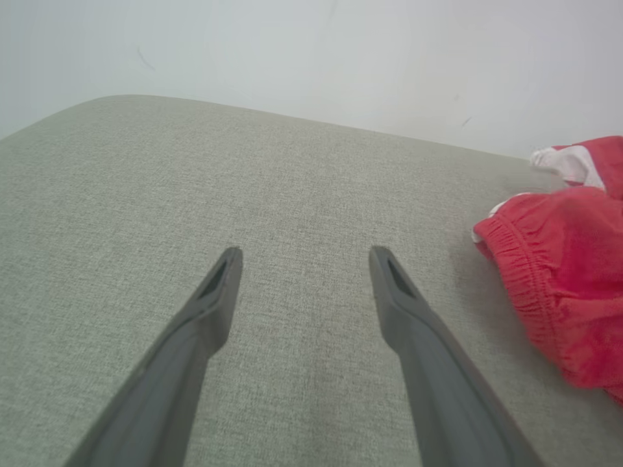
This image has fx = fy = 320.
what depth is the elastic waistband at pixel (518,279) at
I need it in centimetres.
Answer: 17.5 centimeters.
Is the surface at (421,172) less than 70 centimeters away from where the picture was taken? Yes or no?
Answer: Yes.
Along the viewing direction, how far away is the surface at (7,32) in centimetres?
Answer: 51.8 centimeters.
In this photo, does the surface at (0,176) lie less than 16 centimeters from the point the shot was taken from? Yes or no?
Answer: No.
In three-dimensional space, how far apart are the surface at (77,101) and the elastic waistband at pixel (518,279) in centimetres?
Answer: 75.8 centimeters.
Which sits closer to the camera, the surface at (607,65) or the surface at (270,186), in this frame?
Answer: The surface at (270,186).
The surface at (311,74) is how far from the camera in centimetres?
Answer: 55.5 centimeters.
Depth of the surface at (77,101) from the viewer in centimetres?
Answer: 58.7 centimeters.
